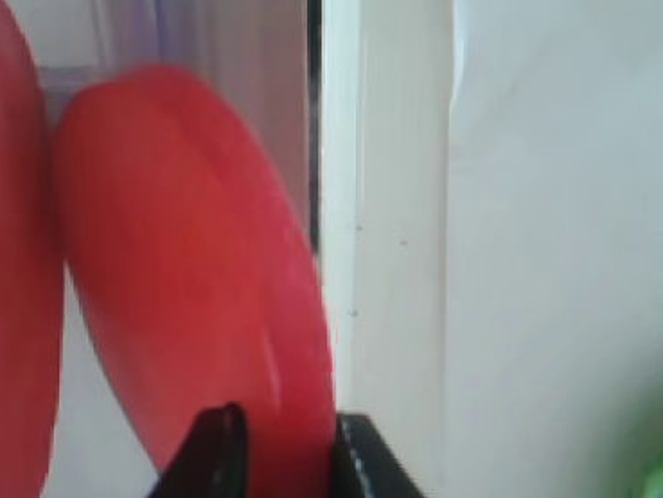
point 376,407 distance from viewpoint (cm)	19.7
depth at point 563,2 (cm)	15.5
point 13,283 depth from viewpoint (cm)	12.6
distant one of point 500,281, point 656,9	point 500,281
lens-to-point 539,160 distance (cm)	17.0
estimated depth of point 279,81 (cm)	15.7
distance from point 656,9 to point 279,81 (cm)	6.6
